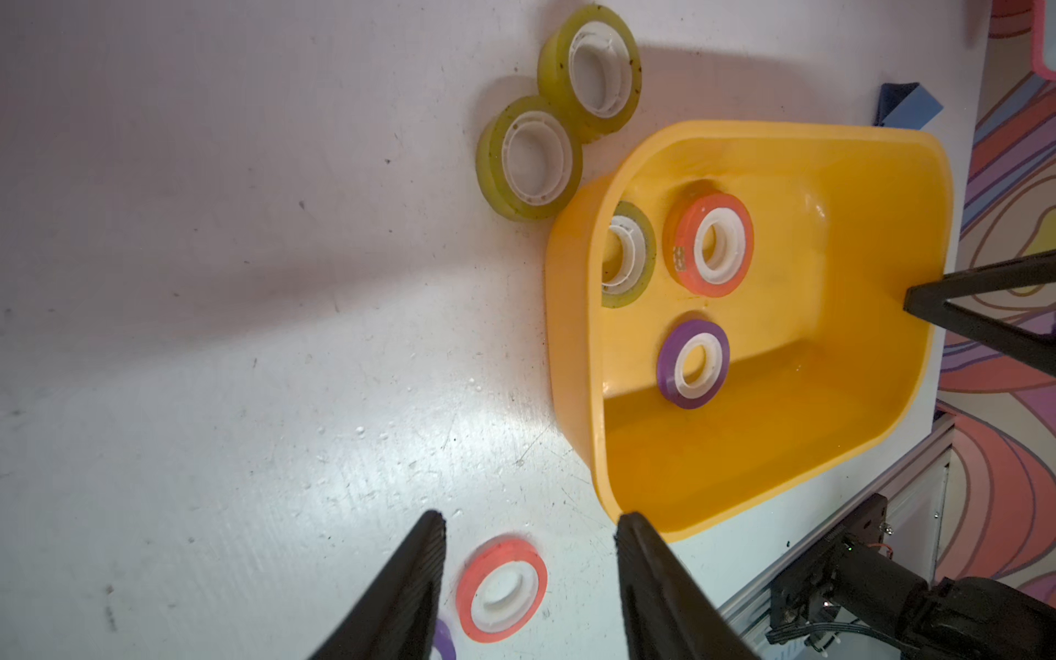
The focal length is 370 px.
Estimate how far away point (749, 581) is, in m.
0.331
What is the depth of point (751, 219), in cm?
24.4
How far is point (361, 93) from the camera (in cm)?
14.1
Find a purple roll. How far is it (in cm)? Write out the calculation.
Position in the image: (694, 333)
Edge pixels: (681, 406), (706, 321)
Size in pixels = sqrt((706 - 681)^2 + (406 - 321)^2) = 89 px
Physical size: about 5.3 cm
Depth = focal length * physical size / size in pixels = 370 * 5.3 / 89 = 22.0 cm
